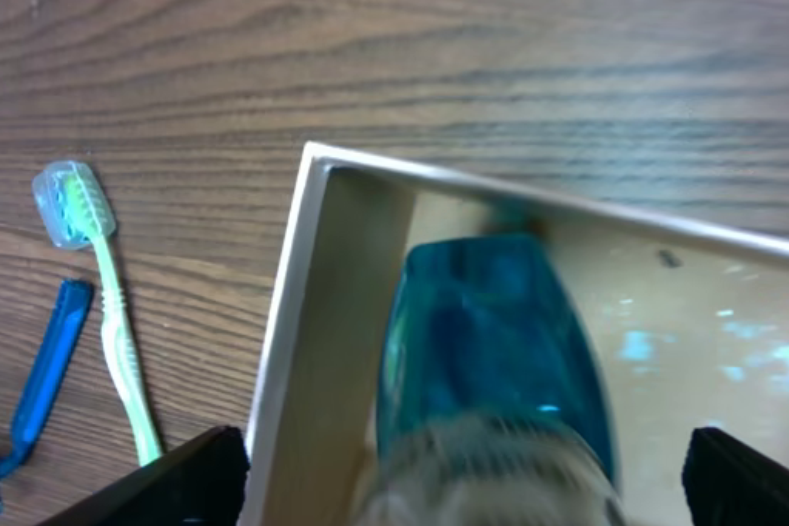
Pulling the blue razor at pixel (47, 381) to centre it in the picture: is the leading edge its left or right side? Format: JSON Answer: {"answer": "right"}
If your eyes travel down the frame, which of the blue razor at pixel (47, 381) or the green toothbrush at pixel (80, 221) is the final one they meet? Format: JSON Answer: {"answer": "the blue razor"}
